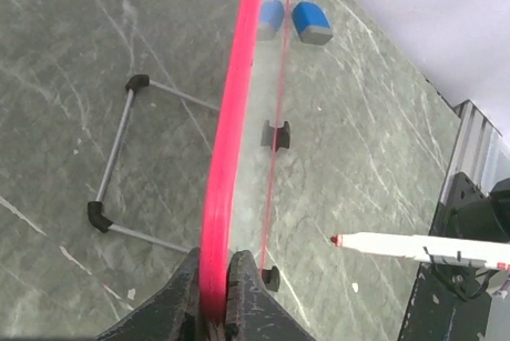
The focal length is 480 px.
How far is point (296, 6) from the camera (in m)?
0.621
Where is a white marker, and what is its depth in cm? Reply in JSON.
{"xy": [440, 250], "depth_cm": 17.6}
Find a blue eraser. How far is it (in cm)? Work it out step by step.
Location: (309, 19)
Edges: (303, 1), (319, 44)
Apparent size = sqrt((319 - 303)^2 + (44 - 1)^2) = 46 px
Real size ≈ 5.8 cm
Distance = focal length * real size / apparent size = 480 * 5.8 / 46 = 60.5 cm
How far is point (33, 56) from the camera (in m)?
0.392
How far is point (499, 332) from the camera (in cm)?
61.2
